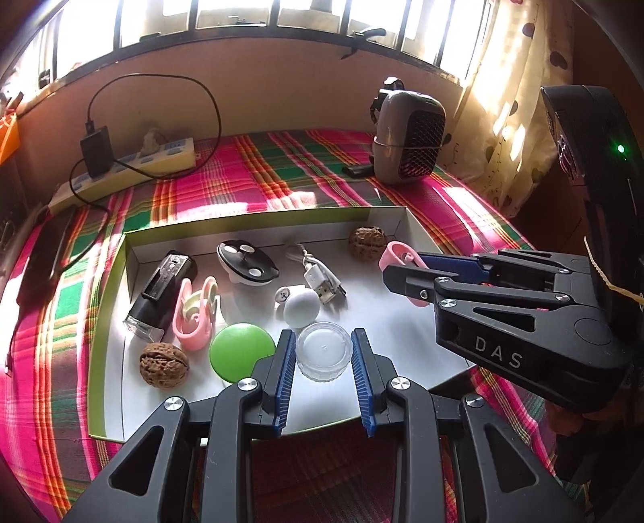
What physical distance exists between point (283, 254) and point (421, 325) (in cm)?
12.1

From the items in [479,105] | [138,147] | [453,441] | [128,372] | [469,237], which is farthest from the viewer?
[479,105]

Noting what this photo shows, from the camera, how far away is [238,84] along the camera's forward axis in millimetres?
322

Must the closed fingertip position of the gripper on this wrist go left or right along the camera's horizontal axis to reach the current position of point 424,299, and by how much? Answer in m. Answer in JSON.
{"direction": "right", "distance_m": 0.056}

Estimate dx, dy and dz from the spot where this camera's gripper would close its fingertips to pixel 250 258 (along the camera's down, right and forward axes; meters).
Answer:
(-0.045, -0.050, 0.039)

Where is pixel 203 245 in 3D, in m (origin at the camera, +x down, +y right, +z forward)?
(-0.022, -0.093, 0.179)

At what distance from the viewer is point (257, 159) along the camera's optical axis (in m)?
0.323

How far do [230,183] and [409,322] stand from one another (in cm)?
24.3

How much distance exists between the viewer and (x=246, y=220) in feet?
0.578

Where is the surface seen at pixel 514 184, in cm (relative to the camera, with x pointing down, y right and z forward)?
(-28.3, 61.3, 57.5)

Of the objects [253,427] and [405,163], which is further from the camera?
[405,163]

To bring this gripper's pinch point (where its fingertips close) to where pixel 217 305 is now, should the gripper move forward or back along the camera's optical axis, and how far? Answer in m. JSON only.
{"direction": "forward", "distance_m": 0.029}

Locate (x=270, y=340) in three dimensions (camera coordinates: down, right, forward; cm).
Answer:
(3.4, -2.5, 11.9)

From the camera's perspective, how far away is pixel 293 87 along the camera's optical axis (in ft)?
1.200

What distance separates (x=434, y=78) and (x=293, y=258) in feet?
2.023

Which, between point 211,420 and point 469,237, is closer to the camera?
point 211,420

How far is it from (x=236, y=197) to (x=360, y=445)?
0.828 ft

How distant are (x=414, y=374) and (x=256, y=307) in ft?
0.379

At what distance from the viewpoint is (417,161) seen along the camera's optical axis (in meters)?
0.289

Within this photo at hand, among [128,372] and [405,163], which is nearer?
[128,372]

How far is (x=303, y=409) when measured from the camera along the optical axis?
0.410 ft

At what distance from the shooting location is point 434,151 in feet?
0.971

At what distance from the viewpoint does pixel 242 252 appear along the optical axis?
170mm

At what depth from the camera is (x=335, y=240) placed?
217mm

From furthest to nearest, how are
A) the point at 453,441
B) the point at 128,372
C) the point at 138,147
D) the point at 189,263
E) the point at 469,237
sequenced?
1. the point at 138,147
2. the point at 469,237
3. the point at 189,263
4. the point at 128,372
5. the point at 453,441

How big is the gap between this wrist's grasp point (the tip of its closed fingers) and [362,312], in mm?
53

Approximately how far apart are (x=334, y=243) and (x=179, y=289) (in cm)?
13.1
